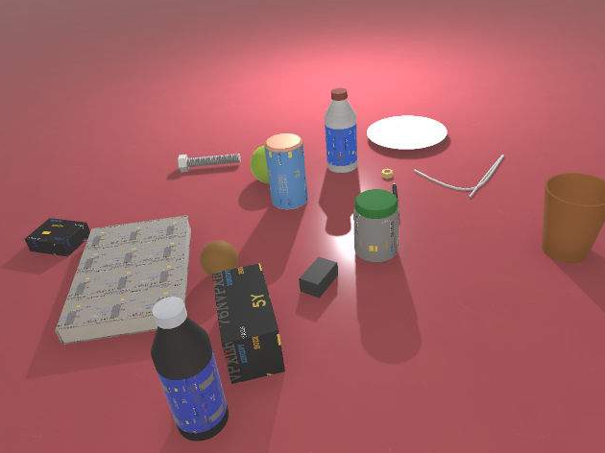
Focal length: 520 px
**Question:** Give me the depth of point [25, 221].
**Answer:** roughly 974 mm

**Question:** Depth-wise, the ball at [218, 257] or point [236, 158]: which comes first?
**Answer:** the ball at [218, 257]

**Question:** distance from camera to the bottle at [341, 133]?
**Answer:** roughly 978 mm

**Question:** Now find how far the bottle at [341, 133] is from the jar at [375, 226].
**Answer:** roughly 293 mm

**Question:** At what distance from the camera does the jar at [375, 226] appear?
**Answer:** roughly 743 mm

